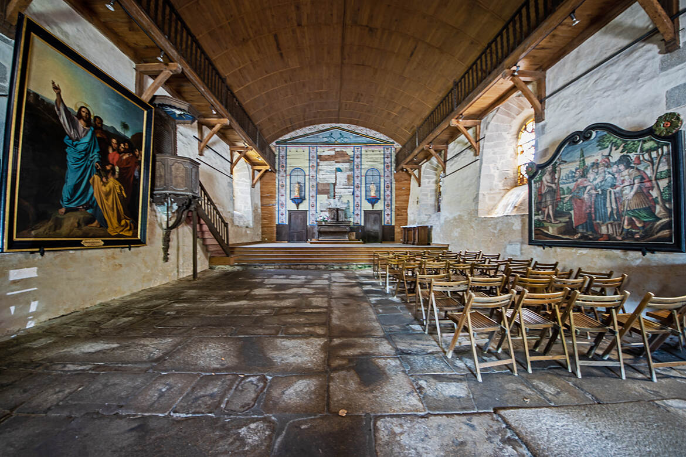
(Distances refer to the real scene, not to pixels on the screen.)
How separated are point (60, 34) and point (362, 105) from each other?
9465mm

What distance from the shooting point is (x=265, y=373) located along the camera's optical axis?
2.03 m

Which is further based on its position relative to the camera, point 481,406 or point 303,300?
point 303,300

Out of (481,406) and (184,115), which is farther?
(184,115)

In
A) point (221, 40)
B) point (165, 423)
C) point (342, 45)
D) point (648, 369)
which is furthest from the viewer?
point (342, 45)

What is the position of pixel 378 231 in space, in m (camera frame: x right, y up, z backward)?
(1.79, -0.16, -13.73)

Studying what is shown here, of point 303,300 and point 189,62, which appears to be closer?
point 303,300

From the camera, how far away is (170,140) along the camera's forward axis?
596 cm

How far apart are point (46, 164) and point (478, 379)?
483 centimetres

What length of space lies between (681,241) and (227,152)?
10.9m

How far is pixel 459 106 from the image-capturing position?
6.72 metres

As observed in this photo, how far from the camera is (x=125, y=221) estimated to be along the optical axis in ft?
14.2

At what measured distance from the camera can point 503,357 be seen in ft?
7.57

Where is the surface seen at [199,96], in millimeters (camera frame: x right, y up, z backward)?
(-3306, 3049, -6266)

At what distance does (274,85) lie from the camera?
923 centimetres

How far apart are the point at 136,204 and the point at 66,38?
2.33m

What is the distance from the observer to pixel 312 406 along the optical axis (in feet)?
5.41

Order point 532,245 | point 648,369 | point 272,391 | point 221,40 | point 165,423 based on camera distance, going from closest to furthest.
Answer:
point 165,423
point 272,391
point 648,369
point 532,245
point 221,40

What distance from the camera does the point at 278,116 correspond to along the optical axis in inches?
449

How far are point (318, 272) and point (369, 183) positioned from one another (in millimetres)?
7726

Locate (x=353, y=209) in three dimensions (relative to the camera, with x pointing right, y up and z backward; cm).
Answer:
(55, 96, -1372)

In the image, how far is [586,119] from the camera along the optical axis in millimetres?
4234

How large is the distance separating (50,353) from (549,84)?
7.87 m
